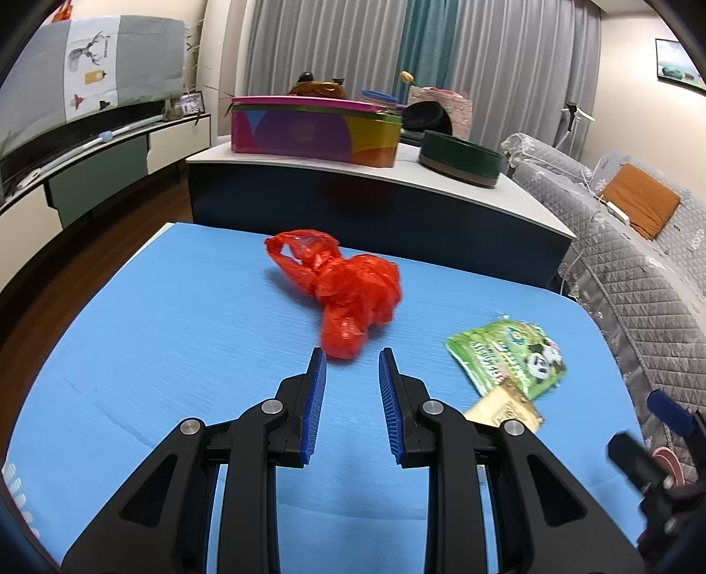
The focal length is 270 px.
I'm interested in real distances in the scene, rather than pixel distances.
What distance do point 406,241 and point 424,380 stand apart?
191 mm

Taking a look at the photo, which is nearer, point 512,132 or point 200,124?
point 200,124

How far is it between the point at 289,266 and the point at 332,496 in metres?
0.20

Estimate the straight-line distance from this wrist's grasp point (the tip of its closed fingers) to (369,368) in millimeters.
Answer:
93

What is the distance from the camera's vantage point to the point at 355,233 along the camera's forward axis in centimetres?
34.9

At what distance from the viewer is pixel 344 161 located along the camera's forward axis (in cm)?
33.0

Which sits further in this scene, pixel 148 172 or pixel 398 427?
pixel 148 172

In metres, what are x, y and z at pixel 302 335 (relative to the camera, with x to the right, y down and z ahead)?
(-0.045, 0.042, 0.234)

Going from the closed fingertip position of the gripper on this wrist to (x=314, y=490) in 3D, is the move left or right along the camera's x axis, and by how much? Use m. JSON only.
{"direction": "left", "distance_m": 0.024}

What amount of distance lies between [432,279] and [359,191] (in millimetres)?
140

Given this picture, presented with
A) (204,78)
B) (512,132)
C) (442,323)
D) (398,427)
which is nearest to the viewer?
(398,427)

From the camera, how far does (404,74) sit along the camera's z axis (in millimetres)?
645

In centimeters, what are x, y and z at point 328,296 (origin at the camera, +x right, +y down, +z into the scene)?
(-2.0, 0.7, 22.1)

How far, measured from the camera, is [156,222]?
99.5 cm

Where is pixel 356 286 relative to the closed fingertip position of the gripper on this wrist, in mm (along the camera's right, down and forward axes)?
(3, -36, 74)

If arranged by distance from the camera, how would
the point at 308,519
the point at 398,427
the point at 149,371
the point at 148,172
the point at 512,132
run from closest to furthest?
1. the point at 398,427
2. the point at 308,519
3. the point at 149,371
4. the point at 148,172
5. the point at 512,132

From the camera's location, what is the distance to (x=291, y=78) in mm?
1605

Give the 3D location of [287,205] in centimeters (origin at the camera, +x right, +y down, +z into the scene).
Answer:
(-8.7, -10.8, 33.9)

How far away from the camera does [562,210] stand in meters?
0.90

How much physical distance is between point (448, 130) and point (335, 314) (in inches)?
26.31

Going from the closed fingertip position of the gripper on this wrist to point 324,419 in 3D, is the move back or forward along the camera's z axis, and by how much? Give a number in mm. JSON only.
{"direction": "forward", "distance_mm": 46}

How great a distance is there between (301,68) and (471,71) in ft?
4.24

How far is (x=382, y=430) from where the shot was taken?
0.18m

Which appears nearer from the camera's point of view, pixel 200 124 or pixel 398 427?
pixel 398 427

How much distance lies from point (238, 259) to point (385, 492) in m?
0.28

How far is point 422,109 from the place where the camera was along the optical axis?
2.021 feet

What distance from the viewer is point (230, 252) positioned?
0.31 meters
